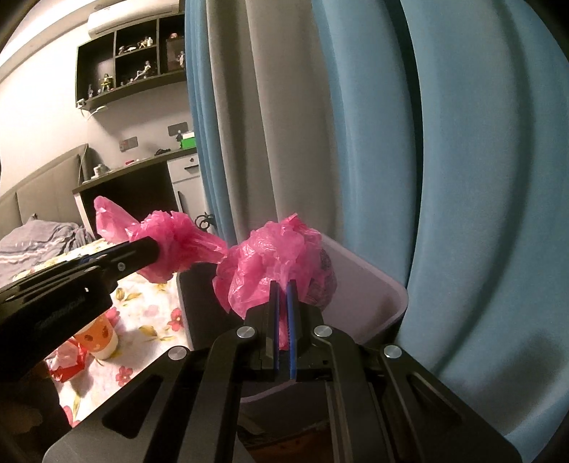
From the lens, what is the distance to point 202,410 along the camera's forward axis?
0.042 meters

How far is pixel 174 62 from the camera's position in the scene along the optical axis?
1.188m

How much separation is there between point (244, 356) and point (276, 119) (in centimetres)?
32.4

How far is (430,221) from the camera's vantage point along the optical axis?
14.6 cm

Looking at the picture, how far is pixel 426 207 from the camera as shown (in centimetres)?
15.0

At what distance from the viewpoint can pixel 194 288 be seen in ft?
0.976

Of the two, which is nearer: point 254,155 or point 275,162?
point 275,162

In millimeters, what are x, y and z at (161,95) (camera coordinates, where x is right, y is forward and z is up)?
(-1016, 1404, 1136)

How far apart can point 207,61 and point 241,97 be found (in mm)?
185

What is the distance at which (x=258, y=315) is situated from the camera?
9.2 centimetres

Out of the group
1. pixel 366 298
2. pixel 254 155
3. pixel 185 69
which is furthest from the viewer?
pixel 185 69

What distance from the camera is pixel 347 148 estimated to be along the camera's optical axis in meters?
0.282

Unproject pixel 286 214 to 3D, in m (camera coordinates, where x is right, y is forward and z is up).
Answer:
(0.003, 0.386, 0.029)

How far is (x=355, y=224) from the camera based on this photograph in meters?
0.300

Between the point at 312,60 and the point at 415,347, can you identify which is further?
the point at 312,60

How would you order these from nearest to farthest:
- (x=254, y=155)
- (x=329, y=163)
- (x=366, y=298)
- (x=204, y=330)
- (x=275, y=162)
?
(x=204, y=330)
(x=366, y=298)
(x=329, y=163)
(x=275, y=162)
(x=254, y=155)

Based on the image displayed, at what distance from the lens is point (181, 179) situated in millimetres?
1266

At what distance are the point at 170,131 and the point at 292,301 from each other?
76.92 inches

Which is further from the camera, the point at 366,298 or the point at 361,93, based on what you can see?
the point at 366,298

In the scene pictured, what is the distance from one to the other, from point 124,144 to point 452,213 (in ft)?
6.795

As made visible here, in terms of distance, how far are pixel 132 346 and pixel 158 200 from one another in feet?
4.517

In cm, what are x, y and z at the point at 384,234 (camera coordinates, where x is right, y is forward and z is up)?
(11.3, 23.5, -0.3)

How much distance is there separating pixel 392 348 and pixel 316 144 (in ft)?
0.980
